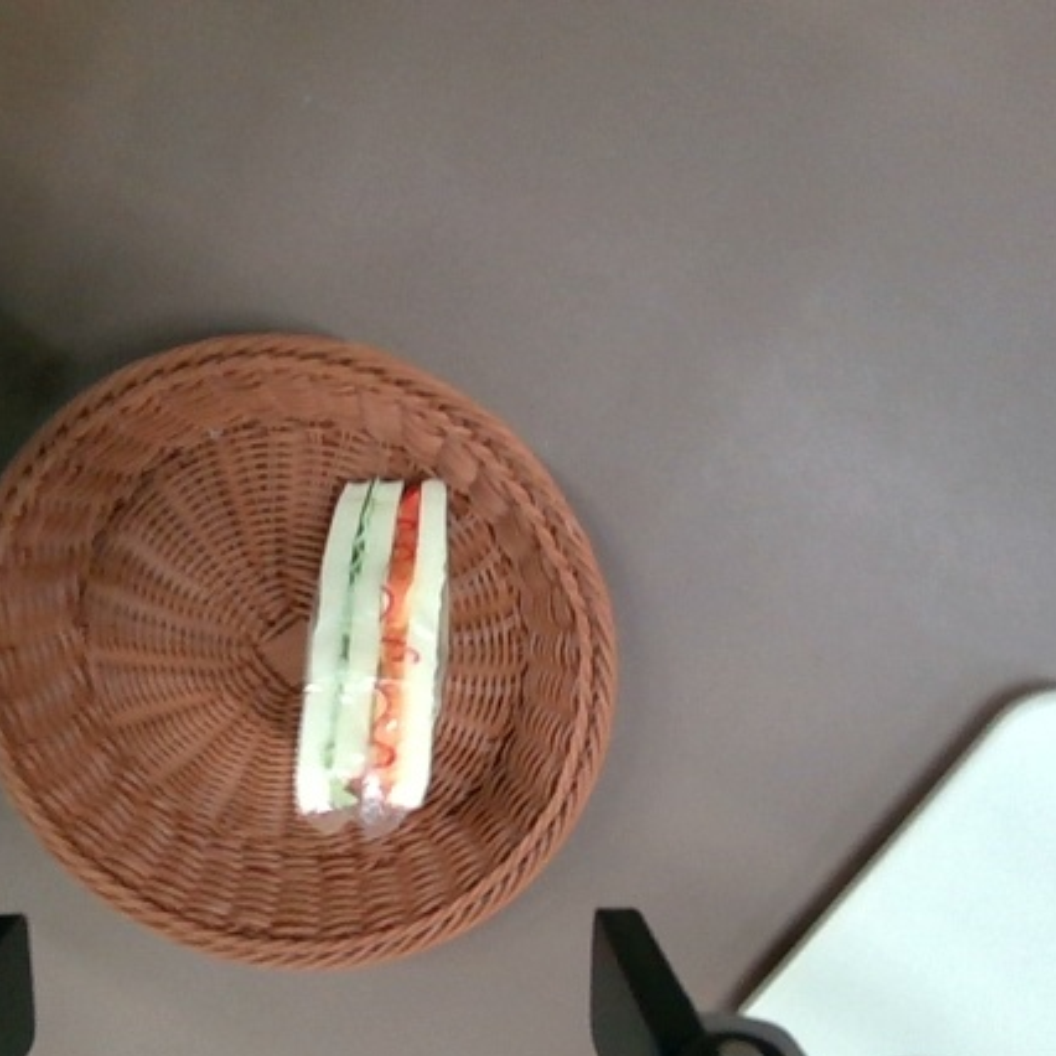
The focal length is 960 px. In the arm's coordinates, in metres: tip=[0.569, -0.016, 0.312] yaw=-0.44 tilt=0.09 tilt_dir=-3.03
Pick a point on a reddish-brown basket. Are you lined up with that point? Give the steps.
Reddish-brown basket: pixel (152, 534)
Going straight down, the gripper lands at: (449, 612)
Error right in the image ≈ -0.144 m
Error up in the image ≈ 0.025 m
Image right, in the arm's axes = (cos(yaw), sin(yaw)) = (cos(-0.44), sin(-0.44)) = (0.905, -0.426)
Image up, in the arm's axes = (-sin(yaw), cos(yaw)) = (0.426, 0.905)
Move = error right × image right + error up × image up = -0.144 × (0.905, -0.426) + 0.025 × (0.426, 0.905) = (-0.120, 0.084) m
New position = tip + move = (0.569, -0.016) + (-0.120, 0.084) = (0.449, 0.068) m
Length of the move = √((-0.120)² + 0.084²) = 0.146 m
Lined up (within 0.02 m)? 0.146 ≥ 0.02, so no
